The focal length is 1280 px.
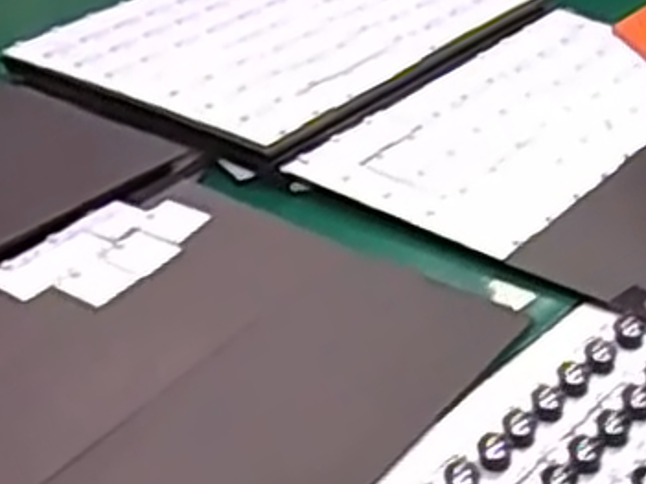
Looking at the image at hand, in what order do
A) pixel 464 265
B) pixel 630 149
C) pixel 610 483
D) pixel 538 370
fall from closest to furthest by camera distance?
pixel 610 483
pixel 538 370
pixel 464 265
pixel 630 149

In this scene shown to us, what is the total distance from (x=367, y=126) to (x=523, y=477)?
452 mm

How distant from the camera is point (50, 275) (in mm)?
963

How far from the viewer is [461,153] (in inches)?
44.36

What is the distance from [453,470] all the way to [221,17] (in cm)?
71.6

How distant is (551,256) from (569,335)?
0.129 metres

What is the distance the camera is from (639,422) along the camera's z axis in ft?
2.673

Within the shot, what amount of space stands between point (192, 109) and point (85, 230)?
18.9 cm

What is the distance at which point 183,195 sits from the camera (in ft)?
3.487

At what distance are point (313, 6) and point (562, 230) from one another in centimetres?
44.8

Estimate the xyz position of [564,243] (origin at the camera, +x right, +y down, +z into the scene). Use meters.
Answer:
(0.193, 0.002, 1.014)

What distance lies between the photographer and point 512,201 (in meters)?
1.048

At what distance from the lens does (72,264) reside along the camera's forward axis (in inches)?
38.53

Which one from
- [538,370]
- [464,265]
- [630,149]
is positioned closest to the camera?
[538,370]

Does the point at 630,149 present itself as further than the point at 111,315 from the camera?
Yes

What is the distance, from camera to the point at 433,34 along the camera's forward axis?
1.269 meters

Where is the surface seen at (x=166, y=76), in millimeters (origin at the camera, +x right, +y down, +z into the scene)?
(-145, -154, 1203)

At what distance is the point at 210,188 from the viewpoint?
1.070 m

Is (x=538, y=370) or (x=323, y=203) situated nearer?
(x=538, y=370)

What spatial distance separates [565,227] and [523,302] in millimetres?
96

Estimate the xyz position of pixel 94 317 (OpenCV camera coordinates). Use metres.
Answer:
(-0.165, 0.055, 0.940)

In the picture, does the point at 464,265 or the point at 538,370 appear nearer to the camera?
the point at 538,370

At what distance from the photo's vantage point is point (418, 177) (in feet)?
3.587
